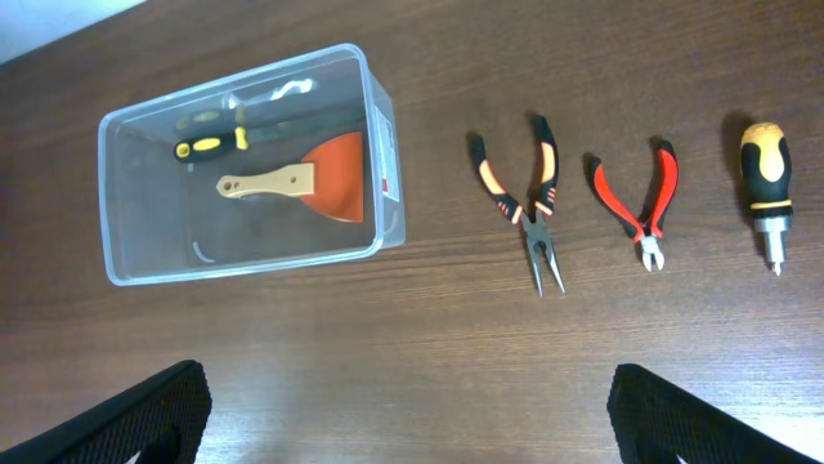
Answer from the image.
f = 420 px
<question>Would sliding the tan handle at (290, 181) leftward in the image start closing the horizontal gap to the red-and-black handle at (507, 204)?</question>
<answer>no</answer>
<question>For someone standing opposite the camera and facing it, is the screwdriver at (765, 152) to their left or right of the pliers at (538, 239)?</question>
<answer>left</answer>
<question>Cropping steadily from the left border, which object starts losing pixels first: the pliers at (538, 239) or the screwdriver at (765, 152)?</question>
<answer>the pliers</answer>
<question>Does moving the red-and-black handle at (507, 204) leftward, as the camera sees it, eat into the gap between it and the tan handle at (290, 181)?</question>
<answer>yes</answer>
